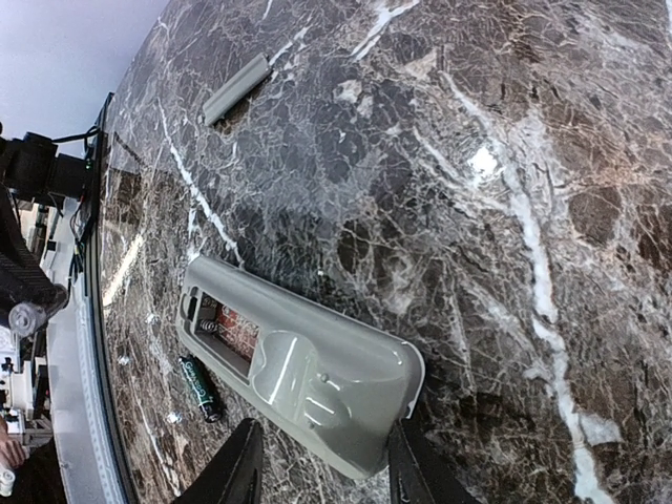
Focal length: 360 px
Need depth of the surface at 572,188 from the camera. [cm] 8.5 cm.
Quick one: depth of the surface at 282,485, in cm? 13.7 cm.
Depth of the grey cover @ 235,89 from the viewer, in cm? 20.1 cm.
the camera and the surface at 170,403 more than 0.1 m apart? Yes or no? Yes.
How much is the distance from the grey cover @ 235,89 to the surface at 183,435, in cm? 21.8 cm.
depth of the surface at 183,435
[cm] 19.6 cm.
